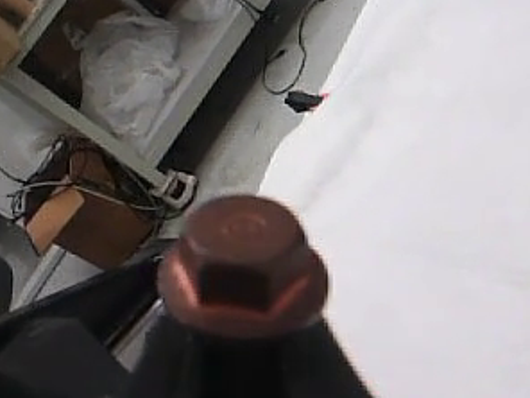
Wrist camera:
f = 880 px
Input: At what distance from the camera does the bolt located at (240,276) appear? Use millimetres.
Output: 97 millimetres
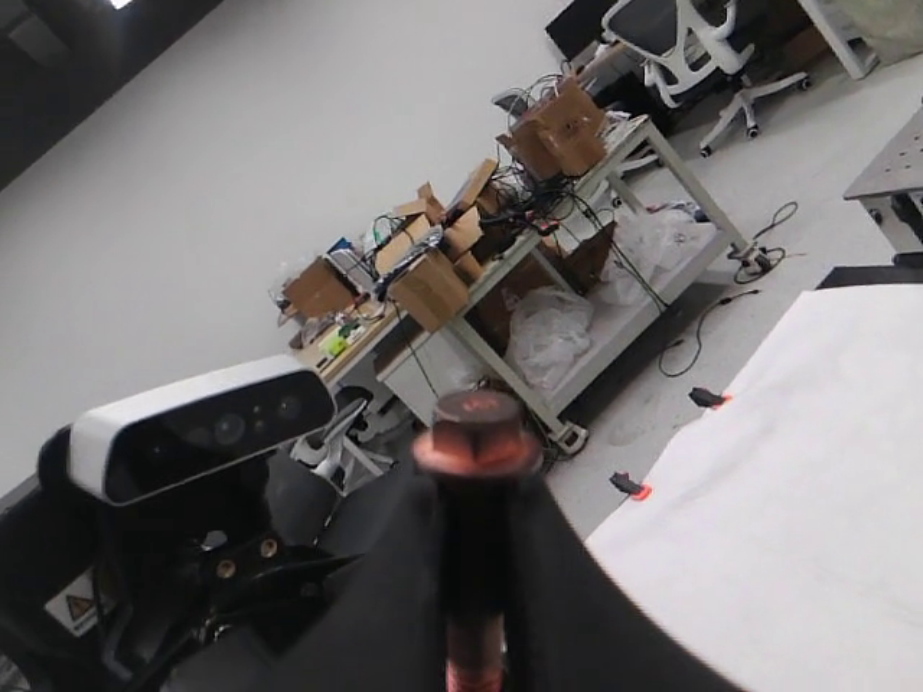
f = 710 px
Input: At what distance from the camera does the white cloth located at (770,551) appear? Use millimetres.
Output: 527 millimetres
